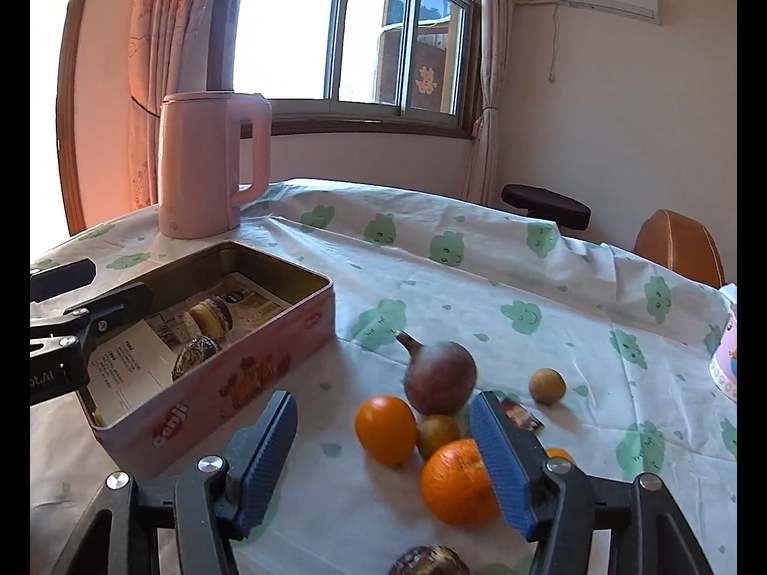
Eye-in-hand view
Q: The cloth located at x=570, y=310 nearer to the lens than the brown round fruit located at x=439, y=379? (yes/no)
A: no
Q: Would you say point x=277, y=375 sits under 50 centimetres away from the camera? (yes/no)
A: yes
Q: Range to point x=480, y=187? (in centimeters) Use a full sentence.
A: Seen from the camera, point x=480, y=187 lies at a depth of 224 centimetres.
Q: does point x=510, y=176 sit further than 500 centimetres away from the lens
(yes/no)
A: no
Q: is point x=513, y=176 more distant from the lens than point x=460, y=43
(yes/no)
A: yes
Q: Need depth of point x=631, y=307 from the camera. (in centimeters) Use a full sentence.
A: The distance from the camera to point x=631, y=307 is 33 centimetres.
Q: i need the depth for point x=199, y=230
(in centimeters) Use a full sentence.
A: The estimated depth of point x=199, y=230 from the camera is 43 centimetres.
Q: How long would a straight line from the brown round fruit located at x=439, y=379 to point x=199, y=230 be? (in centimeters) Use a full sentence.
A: Measured point to point, the brown round fruit located at x=439, y=379 and point x=199, y=230 are 41 centimetres apart.
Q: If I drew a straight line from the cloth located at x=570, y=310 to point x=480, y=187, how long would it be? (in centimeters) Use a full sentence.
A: The direct distance between the cloth located at x=570, y=310 and point x=480, y=187 works out to 209 centimetres.
